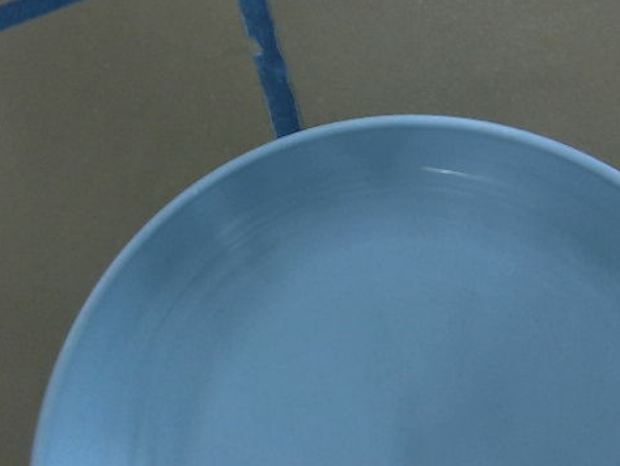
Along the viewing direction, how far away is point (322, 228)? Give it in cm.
Approx. 18.1 centimeters.
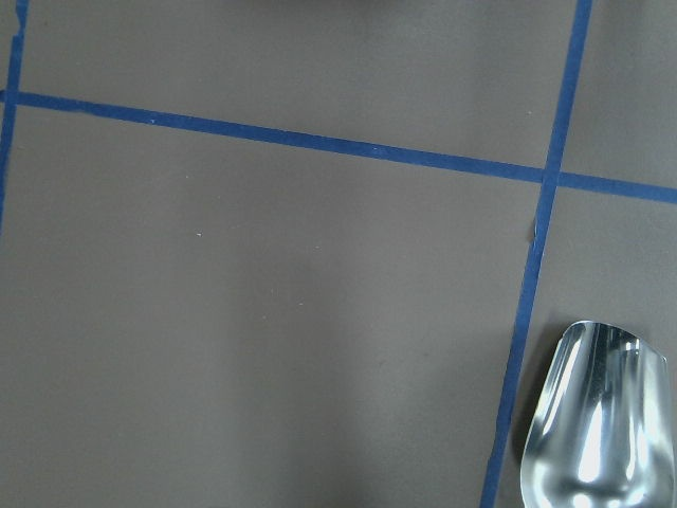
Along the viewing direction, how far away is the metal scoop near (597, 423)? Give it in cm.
Approx. 33.4 centimeters.
